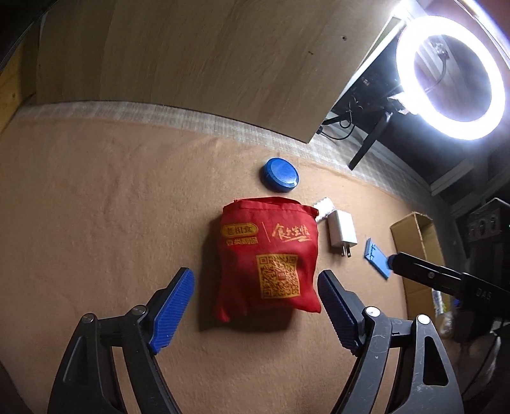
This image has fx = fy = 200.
(1) Tell me how far into the scene the red cloth bag sits, measured from the camera.
a. 0.161 m b. 0.341 m
Solution: a. 0.161 m
(2) will need to grip the blue round lid, how wide is it
a. 0.048 m b. 0.081 m
Solution: a. 0.048 m
